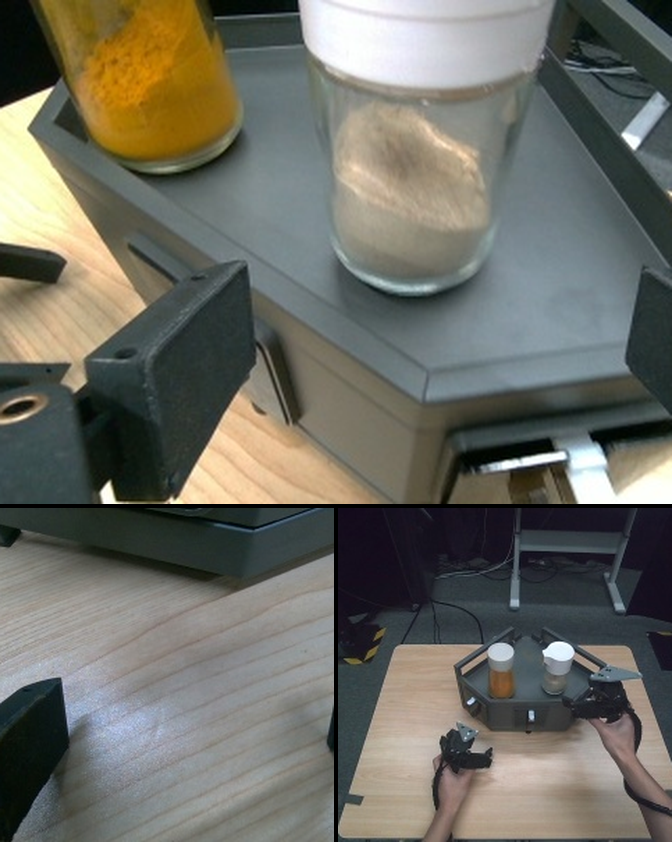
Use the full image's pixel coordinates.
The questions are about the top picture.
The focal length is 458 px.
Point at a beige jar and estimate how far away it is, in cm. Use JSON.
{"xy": [419, 198], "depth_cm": 13.9}
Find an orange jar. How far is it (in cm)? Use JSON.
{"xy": [145, 85], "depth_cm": 19.2}
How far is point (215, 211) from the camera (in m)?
0.210
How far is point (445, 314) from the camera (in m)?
0.179
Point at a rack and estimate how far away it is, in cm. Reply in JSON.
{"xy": [605, 242], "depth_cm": 21.2}
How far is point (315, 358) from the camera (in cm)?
14.6
